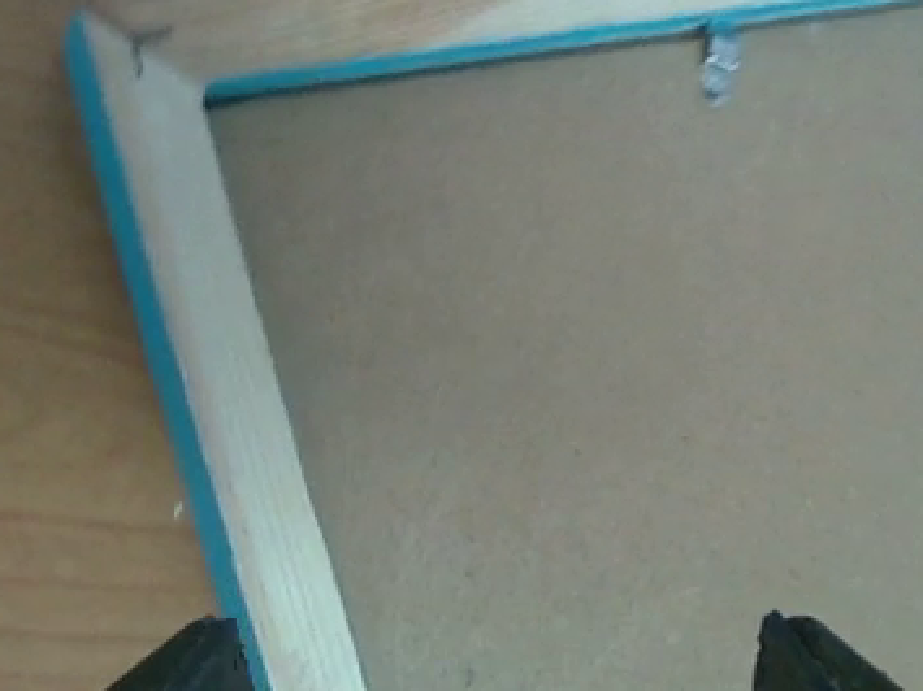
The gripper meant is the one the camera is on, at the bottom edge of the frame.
Give the along-axis distance from the fingertip plane to the board at (835,359). Use inches. Tell me briefly.
=> Still 5.9in.
